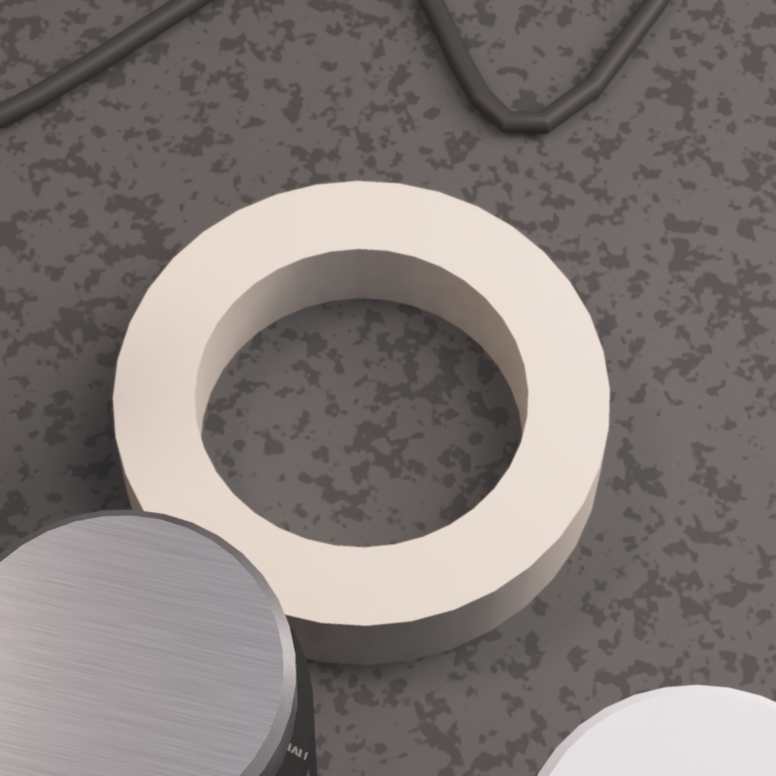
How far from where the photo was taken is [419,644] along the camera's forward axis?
1.918 ft

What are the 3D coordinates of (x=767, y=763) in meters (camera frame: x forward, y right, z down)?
(0.446, 0.065, 0.064)

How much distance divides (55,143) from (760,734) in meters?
0.280

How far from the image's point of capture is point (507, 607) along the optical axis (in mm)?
590

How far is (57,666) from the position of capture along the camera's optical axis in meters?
0.434

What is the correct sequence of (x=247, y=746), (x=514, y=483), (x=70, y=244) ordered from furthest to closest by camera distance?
(x=70, y=244) > (x=514, y=483) > (x=247, y=746)

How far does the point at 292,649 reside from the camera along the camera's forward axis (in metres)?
0.438

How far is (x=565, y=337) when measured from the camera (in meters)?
0.602

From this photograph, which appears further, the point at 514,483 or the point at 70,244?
the point at 70,244

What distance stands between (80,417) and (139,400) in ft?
0.098

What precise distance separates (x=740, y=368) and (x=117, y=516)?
22.4 centimetres

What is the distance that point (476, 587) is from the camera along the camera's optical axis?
0.574 m

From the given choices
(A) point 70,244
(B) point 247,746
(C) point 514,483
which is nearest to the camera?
(B) point 247,746

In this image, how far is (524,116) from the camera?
2.135 ft

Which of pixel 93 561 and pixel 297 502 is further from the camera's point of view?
pixel 297 502

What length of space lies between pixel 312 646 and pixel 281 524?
0.035 meters

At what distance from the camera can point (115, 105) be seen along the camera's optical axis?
65.8 centimetres

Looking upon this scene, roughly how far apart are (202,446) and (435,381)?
6.5cm

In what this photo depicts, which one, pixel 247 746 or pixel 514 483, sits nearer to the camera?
pixel 247 746

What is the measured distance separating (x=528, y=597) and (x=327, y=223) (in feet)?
0.329

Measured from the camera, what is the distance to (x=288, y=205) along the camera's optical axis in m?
0.618

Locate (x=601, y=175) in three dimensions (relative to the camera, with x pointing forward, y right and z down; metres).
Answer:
(0.650, 0.053, -0.053)

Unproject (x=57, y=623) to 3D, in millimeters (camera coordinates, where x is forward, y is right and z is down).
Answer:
(438, -55, 39)
